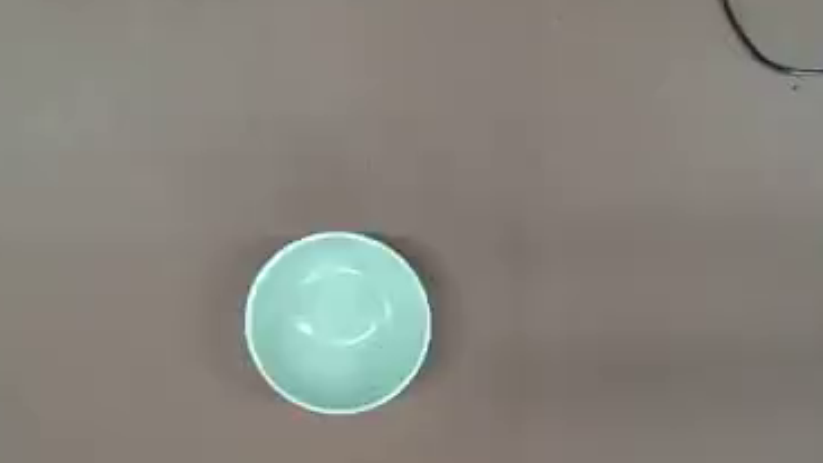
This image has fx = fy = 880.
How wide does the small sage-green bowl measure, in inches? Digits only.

4.9

